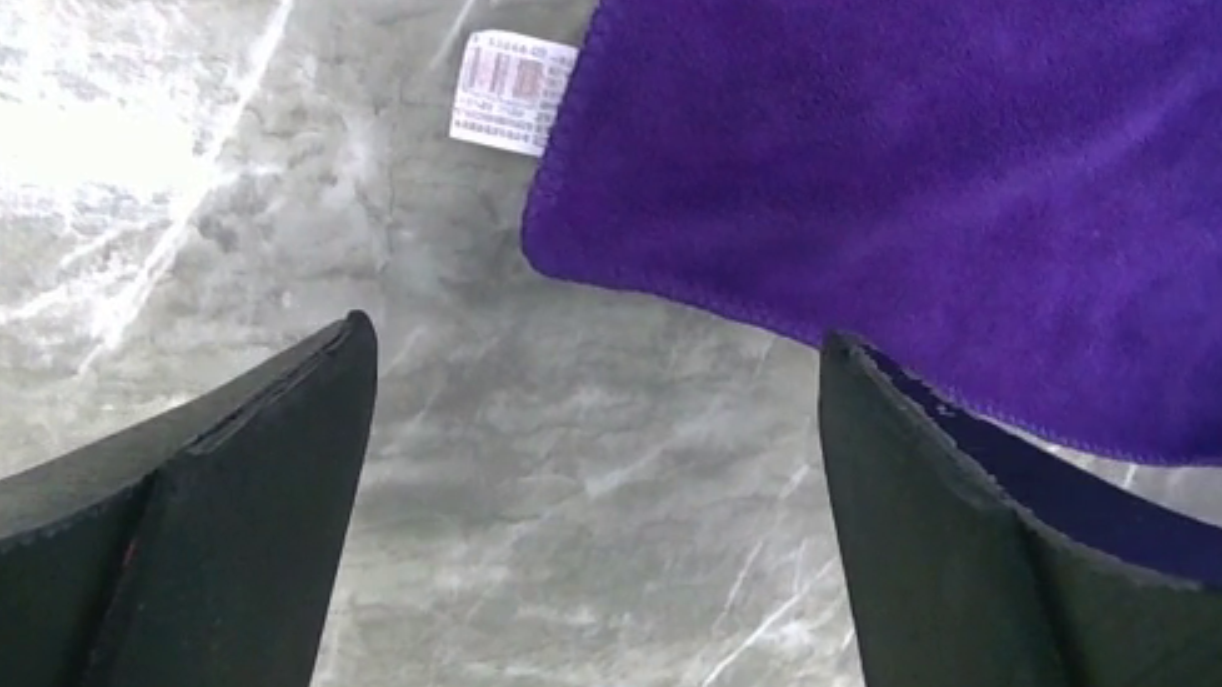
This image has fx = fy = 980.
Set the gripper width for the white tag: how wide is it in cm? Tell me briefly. My estimate is 2.1 centimeters.
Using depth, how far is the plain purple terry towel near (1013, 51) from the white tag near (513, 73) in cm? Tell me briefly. Approximately 11.6 centimeters.
